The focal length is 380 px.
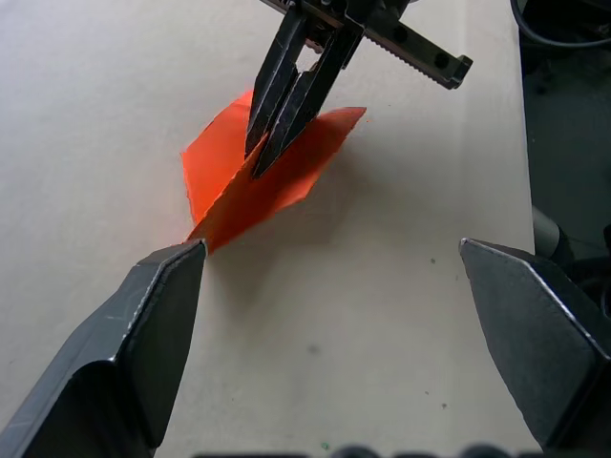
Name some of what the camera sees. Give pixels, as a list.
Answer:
- paper [240,192]

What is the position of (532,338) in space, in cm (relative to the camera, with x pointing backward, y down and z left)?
(-7.1, 2.1, -4.4)

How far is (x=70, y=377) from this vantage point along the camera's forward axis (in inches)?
2.12

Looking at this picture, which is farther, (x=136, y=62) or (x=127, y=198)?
(x=136, y=62)

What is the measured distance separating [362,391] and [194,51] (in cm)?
22.0

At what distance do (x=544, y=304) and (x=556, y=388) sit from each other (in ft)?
0.05

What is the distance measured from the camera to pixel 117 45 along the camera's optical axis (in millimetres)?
225

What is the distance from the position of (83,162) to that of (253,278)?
0.332 feet

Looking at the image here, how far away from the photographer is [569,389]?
62mm

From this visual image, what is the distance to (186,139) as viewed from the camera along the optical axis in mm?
203

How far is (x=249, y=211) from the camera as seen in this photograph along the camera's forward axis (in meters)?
0.17

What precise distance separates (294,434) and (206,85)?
194 mm

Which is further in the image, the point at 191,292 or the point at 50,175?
the point at 50,175

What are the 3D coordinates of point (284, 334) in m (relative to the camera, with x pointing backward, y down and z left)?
(-0.163, 0.046, 0.009)

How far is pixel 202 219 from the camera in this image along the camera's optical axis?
151 millimetres

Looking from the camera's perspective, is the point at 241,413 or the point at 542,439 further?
the point at 241,413

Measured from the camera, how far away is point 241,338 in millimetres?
158

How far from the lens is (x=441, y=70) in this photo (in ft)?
0.54
